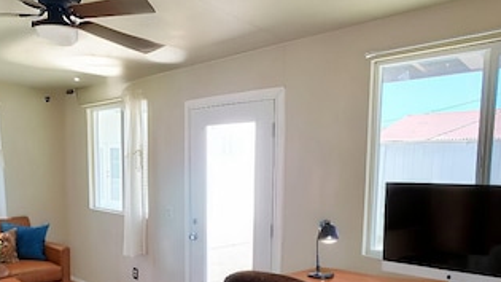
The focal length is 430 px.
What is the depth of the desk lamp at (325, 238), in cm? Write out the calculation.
Edges: (329, 219), (317, 280)
Actual span ~ 36.1 cm
Apparent span = sqrt((329 - 317)**2 + (280 - 219)**2) = 62 px
Distance = focal length * actual span / apparent span = 430 * 36.1 / 62 = 250.4 cm
